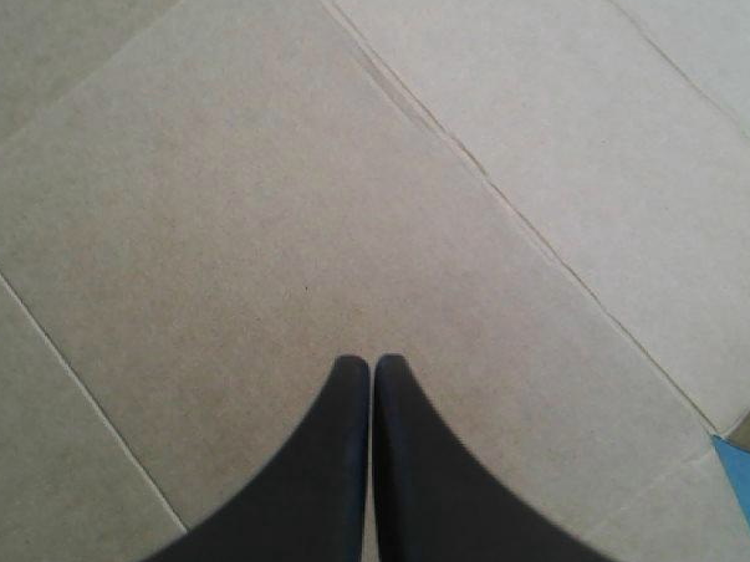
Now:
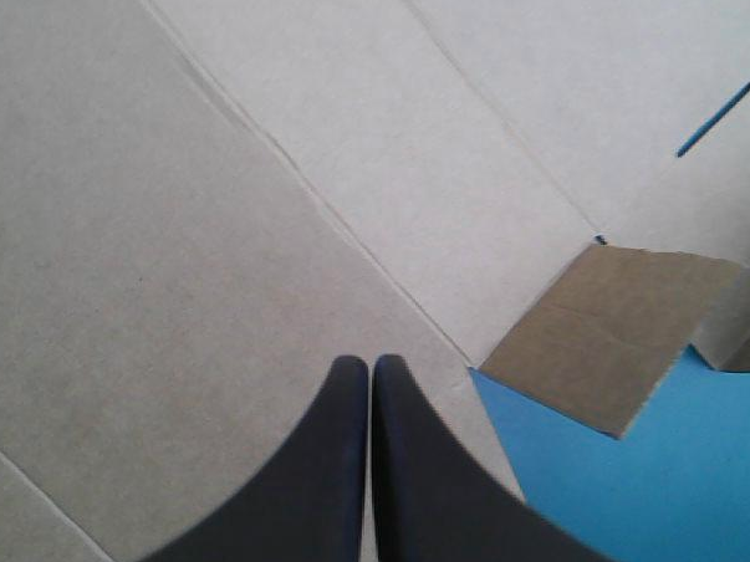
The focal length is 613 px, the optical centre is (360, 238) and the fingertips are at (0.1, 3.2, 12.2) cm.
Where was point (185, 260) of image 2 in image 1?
[355, 270]
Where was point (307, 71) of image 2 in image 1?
[499, 68]
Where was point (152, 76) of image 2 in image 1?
[332, 75]
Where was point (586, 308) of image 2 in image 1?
out of view
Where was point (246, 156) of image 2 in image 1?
[428, 157]
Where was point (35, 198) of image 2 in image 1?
[207, 196]
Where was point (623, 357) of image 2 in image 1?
out of view
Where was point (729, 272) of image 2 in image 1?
out of view
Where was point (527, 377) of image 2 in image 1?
out of view
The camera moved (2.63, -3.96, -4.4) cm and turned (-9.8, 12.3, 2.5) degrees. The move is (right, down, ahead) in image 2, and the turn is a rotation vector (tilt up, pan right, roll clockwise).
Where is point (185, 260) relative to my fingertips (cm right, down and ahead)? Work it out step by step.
Match in image 1: (355, 270)
Lens distortion: small
Without the rotation = (355, 270) rotated by (9.8, -12.3, -2.5) degrees = (220, 167)
Shift in y = 167 − 260 = -93 px
Pixels from centre = 167 − 238 = -71 px
Depth = (focal length × move down − pixels from centre × move ahead) / shift = (613 × (-3.96) − (-71) × (-4.4)) / (-93) = (-2427.48 − 312.4) / (-93) = -2739.88 / (-93) = 29.5 cm
Right of the camera = (x − centre x) × depth / focal length = (185 − 360) × 29.5 / 613 = -8.4 cm
Down from the camera = (y − centre y) × depth / focal length = (260 − 238) × 29.5 / 613 = 1.1 cm
Offset = (right, down, depth) − fingertips = (-8.4, 1.1, 29.5) − (0.1, 3.2, 12.2) = (-8.5, -2.1, 17.3) cm
Between the fingers? no
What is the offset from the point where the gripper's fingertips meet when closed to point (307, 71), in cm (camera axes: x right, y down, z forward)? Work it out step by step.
Match in image 1: (499, 68)
Lens distortion: small
Without the rotation = (499, 68) rotated by (9.8, -12.3, -2.5) degrees = (359, -50)
Shift in y = -50 − 71 = -121 px
Pixels from centre = -50 − 238 = -288 px
Depth = (focal length × move down − pixels from centre × move ahead) / shift = (613 × (-3.96) − (-288) × (-4.4)) / (-121) = (-2427.48 − 1267.2) / (-121) = -3694.68 / (-121) = 30.5 cm
Right of the camera = (x − centre x) × depth / focal length = (307 − 360) × 30.5 / 613 = -2.6 cm
Down from the camera = (y − centre y) × depth / focal length = (71 − 238) × 30.5 / 613 = -8.3 cm
Offset = (right, down, depth) − fingertips = (-2.6, -8.3, 30.5) − (0.1, 3.2, 12.2) = (-2.7, -11.5, 18.3) cm
Between the fingers? no
